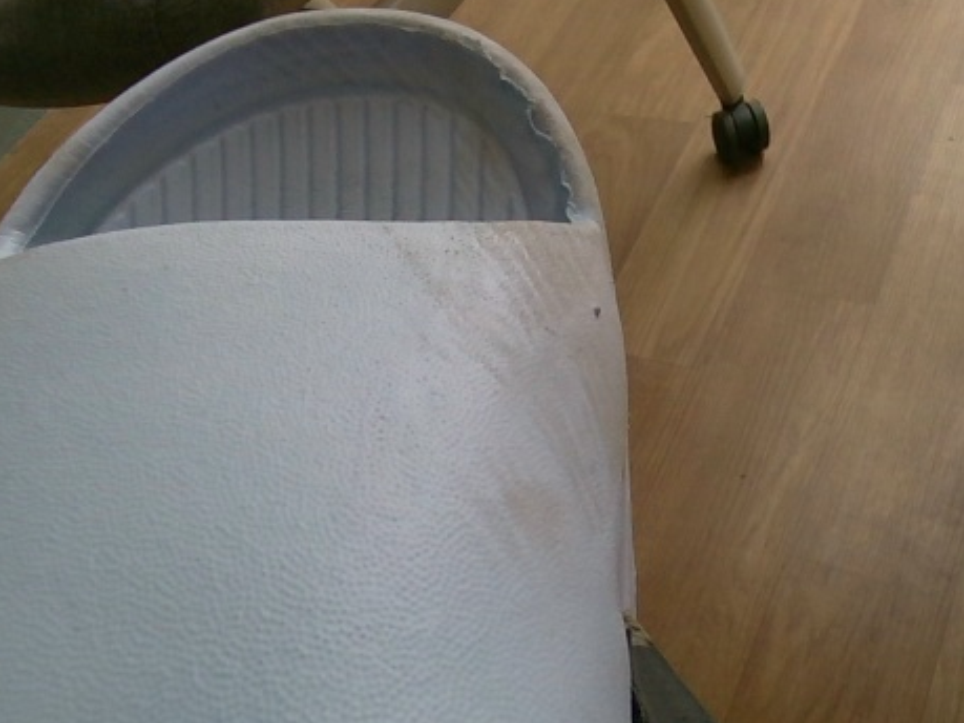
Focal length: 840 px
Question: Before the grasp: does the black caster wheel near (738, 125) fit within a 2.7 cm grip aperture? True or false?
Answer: False

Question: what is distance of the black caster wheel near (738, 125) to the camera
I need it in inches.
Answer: 29.0 in.

